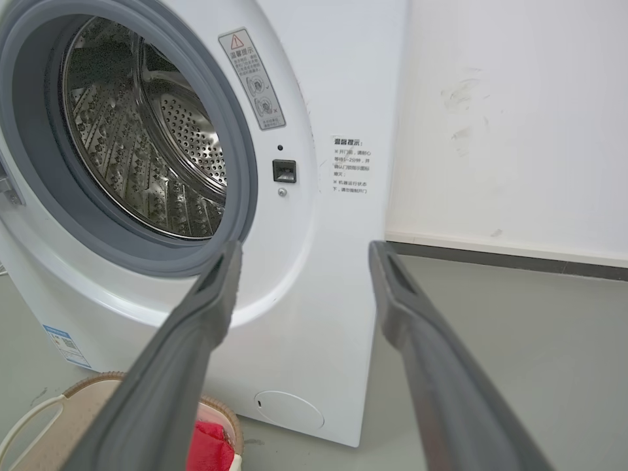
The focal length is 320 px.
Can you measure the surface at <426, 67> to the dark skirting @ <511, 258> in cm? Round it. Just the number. 56
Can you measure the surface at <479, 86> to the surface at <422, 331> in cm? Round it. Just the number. 80
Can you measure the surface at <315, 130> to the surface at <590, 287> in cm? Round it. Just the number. 94
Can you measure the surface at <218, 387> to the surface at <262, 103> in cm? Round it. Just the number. 45
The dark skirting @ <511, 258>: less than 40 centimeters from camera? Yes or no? no
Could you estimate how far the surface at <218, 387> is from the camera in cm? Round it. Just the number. 52
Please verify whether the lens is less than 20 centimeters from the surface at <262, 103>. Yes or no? no
